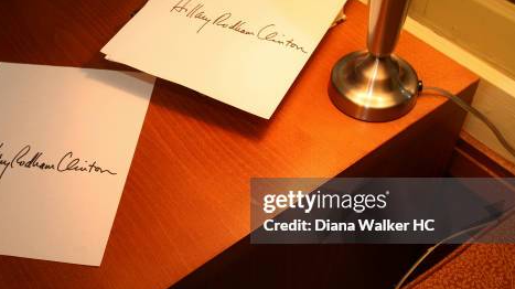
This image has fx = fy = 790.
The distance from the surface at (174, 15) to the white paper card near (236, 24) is 9 cm.
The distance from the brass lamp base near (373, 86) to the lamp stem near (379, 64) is 3 cm.
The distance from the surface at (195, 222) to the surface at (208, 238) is 3 cm.
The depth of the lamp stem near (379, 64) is 97 cm.
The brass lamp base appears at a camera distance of 97 cm.
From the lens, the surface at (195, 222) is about 91 cm away.
